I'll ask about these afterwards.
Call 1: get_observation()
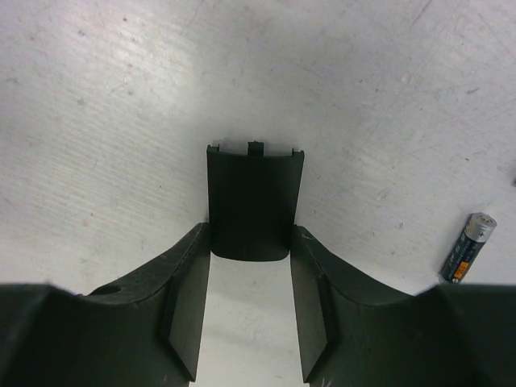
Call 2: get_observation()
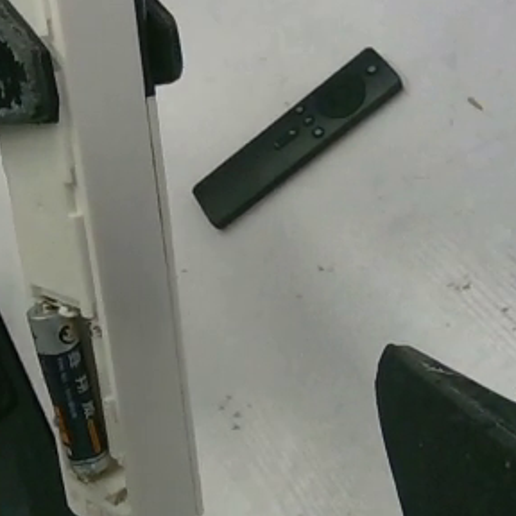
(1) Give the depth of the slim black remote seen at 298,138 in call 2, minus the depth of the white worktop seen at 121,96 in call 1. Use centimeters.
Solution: 33.6 centimetres
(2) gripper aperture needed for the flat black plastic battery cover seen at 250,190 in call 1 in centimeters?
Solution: 3.7 centimetres
